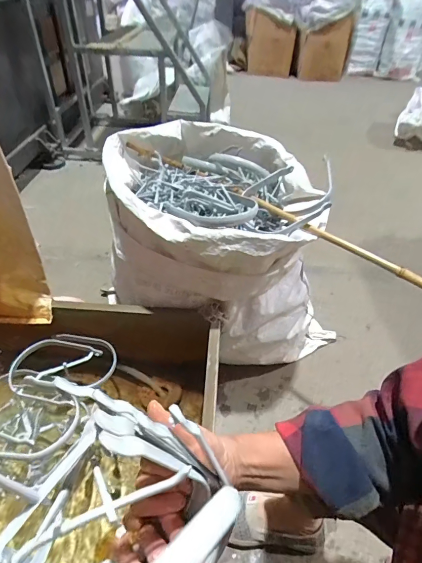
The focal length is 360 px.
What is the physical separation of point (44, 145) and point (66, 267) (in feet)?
3.256

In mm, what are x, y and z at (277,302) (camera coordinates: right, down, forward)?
(159, 50, 852)

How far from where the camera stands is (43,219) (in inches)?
65.21

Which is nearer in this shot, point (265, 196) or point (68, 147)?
point (265, 196)

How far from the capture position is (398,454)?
343mm

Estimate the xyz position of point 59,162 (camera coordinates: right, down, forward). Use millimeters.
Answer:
(-845, -666, 1993)

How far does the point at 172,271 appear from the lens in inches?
29.12

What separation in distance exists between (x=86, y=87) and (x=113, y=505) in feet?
8.553

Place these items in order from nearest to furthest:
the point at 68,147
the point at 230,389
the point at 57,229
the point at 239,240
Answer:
1. the point at 239,240
2. the point at 230,389
3. the point at 57,229
4. the point at 68,147

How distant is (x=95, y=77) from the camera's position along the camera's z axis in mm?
2364

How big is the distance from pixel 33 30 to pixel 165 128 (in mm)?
1118

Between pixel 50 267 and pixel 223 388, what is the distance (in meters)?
0.762

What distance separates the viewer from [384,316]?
3.895ft

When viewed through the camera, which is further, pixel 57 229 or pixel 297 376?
pixel 57 229

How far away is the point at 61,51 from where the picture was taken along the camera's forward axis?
188.4 cm

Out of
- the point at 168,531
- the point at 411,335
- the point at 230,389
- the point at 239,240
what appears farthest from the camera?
the point at 411,335

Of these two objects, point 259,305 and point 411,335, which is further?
point 411,335

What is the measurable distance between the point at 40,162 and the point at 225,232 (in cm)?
173.5

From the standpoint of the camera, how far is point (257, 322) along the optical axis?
2.718 feet

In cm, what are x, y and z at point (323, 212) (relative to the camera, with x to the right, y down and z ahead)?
(23.4, -14.2, 74.0)

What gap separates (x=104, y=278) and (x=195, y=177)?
2.028 ft

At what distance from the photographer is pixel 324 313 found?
1173 mm

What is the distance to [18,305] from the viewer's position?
0.793 metres
